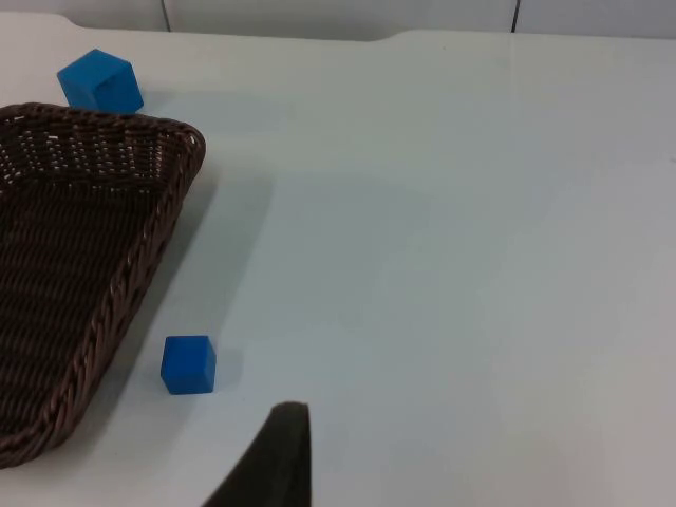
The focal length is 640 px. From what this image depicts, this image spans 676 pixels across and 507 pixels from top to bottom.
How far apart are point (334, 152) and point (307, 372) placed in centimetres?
25.0

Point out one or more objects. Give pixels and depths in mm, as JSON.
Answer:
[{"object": "smaller blue block", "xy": [187, 363], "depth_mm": 425}]

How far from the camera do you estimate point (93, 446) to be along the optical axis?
425 millimetres

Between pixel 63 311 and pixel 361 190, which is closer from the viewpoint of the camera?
pixel 63 311

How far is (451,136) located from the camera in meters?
0.635

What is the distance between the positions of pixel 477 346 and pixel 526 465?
92mm

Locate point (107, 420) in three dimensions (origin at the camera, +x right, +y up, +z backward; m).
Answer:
(-0.155, -0.101, -0.437)

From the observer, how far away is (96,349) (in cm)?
39.7

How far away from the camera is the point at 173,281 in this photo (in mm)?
518

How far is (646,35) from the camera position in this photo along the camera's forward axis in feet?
2.401

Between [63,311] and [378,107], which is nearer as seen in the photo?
[63,311]

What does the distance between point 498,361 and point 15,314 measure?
35.8cm

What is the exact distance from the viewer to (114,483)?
408 millimetres

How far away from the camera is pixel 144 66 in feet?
2.393

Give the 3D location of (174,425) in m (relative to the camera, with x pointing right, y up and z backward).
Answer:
(-0.109, -0.103, -0.434)

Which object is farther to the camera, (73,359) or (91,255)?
(91,255)

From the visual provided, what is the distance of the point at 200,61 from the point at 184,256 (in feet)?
0.991

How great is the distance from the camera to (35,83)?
2.318 ft
